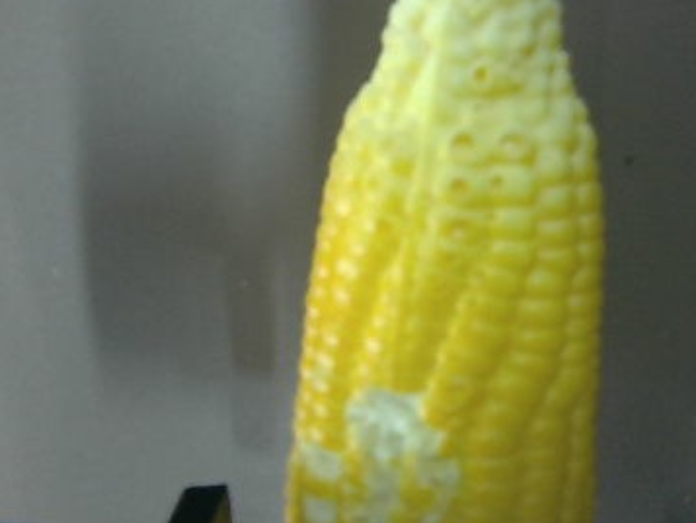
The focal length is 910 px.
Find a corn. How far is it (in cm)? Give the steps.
Location: (441, 473)
Endpoints: (314, 256), (600, 277)
Size in pixels = sqrt((600 - 314)^2 + (277 - 256)^2) = 287 px
Real size ≈ 3.9 cm
Depth = focal length * real size / size in pixels = 910 * 3.9 / 287 = 12.4 cm
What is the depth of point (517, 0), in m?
0.117
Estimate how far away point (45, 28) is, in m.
0.145
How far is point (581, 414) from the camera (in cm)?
12.6
